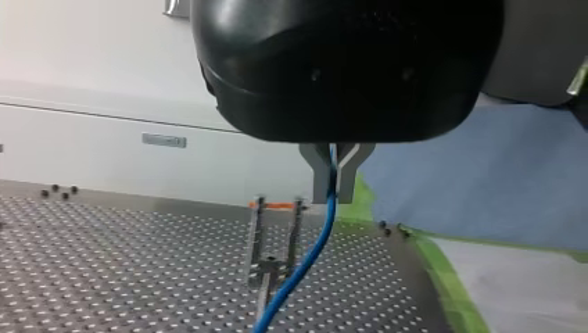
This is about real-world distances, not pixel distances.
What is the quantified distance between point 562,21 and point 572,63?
0.112 meters

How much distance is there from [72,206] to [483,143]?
0.886m

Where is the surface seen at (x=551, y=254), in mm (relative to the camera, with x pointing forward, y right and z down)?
(699, 417, 124)

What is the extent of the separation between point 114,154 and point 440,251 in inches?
34.43

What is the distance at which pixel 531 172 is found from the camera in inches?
37.11

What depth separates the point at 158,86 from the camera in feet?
4.372

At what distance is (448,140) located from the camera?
1.044 metres

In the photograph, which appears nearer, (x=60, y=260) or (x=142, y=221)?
(x=60, y=260)

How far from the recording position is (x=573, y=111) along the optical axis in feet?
3.532

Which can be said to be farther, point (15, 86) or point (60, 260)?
point (15, 86)

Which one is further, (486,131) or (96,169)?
(96,169)

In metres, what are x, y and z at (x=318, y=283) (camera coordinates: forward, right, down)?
(0.498, 0.023, 0.123)

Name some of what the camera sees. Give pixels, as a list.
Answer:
- blue cable (311, 261)

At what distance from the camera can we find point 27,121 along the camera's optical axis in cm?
109.1

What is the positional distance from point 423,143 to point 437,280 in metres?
0.557

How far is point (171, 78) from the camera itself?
1327 millimetres

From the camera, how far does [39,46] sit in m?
1.283

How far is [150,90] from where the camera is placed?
133.5 centimetres
